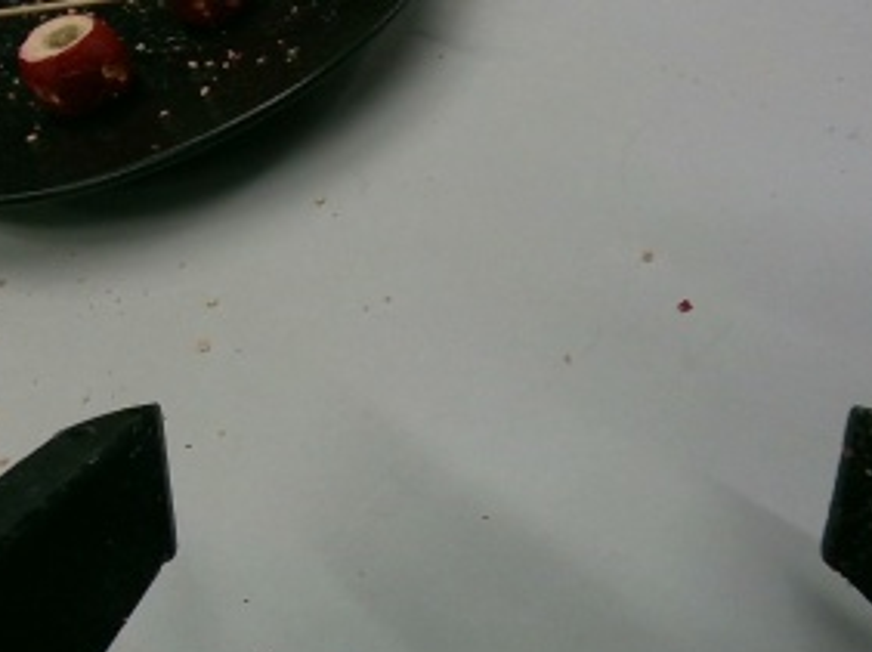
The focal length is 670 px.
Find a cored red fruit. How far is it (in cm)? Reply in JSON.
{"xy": [72, 57], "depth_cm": 19.5}
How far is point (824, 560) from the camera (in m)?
0.101
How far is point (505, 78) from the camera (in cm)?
19.2
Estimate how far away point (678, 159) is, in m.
0.161
